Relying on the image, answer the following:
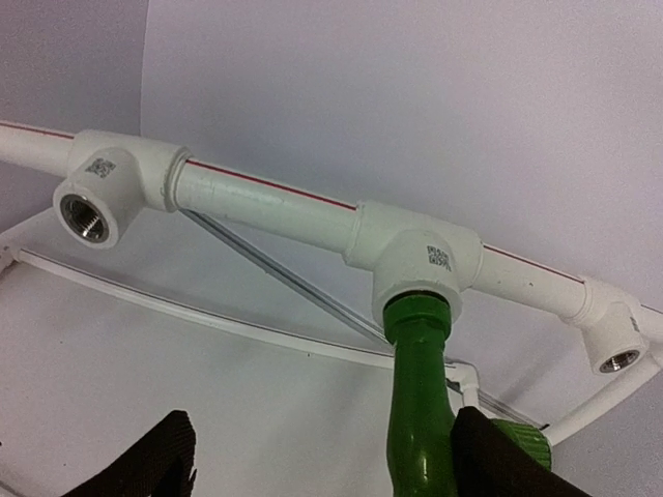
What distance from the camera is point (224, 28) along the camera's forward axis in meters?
0.530

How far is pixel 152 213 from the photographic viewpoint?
0.707 metres

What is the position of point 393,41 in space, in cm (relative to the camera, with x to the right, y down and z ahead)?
(9.1, -27.3, 41.1)

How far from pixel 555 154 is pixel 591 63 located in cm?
12.4

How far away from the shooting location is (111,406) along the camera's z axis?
39.3cm

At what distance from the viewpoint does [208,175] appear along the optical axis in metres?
0.154

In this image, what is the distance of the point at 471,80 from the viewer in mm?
383

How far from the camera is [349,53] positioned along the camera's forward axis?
44.9 centimetres

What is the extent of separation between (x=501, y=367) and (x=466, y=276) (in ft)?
1.629

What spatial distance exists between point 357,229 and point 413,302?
4.3 centimetres

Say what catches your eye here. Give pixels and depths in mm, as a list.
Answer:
- bright green plastic faucet (421, 393): 108 mm

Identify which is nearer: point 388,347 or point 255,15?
point 255,15

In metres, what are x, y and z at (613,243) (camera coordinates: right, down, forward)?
(0.383, -0.007, 0.365)

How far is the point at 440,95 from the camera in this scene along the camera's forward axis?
0.414 metres

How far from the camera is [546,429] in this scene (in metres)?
0.332

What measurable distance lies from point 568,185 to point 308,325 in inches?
17.93

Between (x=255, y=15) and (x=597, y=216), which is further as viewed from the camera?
(x=255, y=15)

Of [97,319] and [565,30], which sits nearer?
[565,30]
